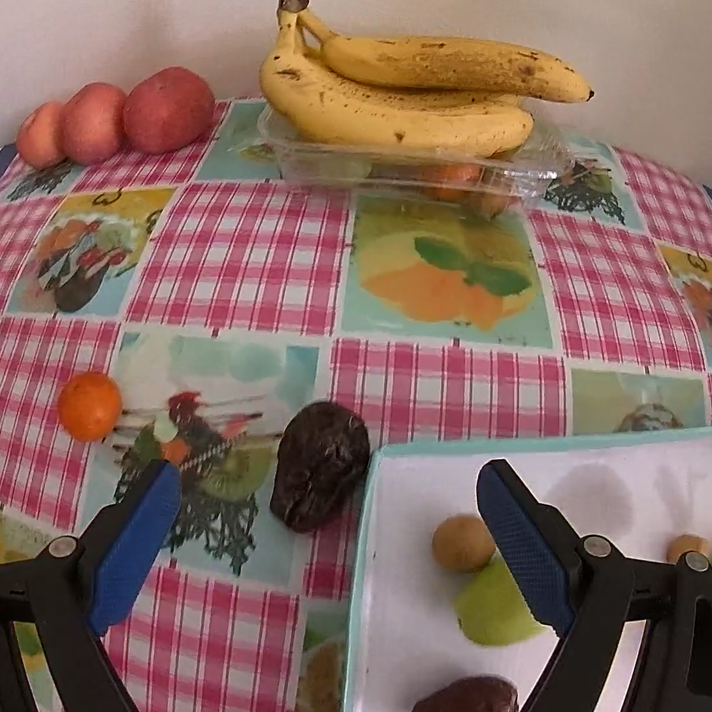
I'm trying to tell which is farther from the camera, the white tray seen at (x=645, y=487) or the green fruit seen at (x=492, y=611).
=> the white tray
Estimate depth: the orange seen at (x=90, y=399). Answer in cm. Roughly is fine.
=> 17 cm
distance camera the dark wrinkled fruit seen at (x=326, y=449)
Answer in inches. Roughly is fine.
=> 6 in
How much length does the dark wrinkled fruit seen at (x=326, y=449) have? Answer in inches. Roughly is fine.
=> 2 in
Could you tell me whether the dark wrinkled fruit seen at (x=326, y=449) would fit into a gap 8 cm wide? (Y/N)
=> Y
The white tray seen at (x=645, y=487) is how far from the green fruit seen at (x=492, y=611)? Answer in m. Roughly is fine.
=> 0.12 m
